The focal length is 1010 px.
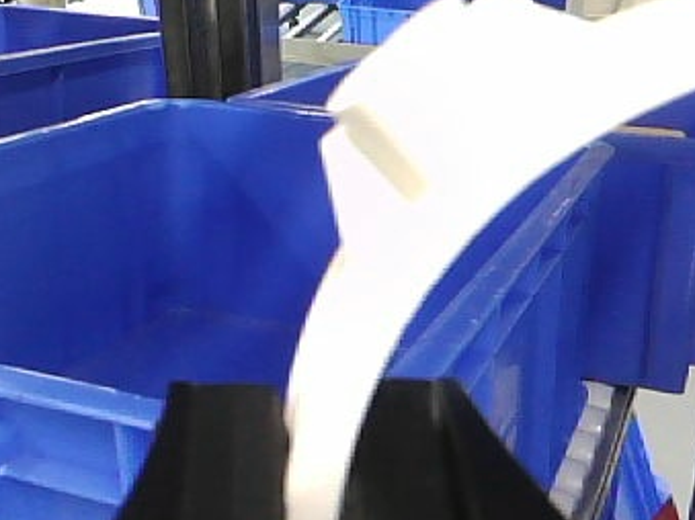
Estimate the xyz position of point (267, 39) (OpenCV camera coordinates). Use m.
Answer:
(-0.073, -0.202, 0.914)

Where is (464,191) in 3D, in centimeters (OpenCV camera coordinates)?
(1.2, -0.7, 10.1)

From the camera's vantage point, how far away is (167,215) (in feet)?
2.409

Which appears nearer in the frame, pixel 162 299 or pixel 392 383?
pixel 392 383

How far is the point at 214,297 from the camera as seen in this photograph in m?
0.749

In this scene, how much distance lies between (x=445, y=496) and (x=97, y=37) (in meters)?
1.133

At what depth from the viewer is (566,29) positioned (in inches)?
3.98

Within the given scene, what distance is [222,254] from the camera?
0.736m

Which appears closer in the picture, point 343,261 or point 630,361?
point 343,261

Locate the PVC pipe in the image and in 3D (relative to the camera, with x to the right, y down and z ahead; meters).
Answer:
(517, 91), at (0.017, -0.017, 0.099)

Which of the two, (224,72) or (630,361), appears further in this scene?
(224,72)

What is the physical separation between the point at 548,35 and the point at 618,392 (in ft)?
1.987

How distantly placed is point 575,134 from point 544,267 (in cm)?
35.7

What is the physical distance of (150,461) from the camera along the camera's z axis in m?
0.102

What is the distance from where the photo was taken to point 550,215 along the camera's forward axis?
1.474 feet

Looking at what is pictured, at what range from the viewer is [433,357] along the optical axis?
1.065 ft

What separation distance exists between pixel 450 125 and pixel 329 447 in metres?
0.034

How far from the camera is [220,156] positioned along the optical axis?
0.718 m
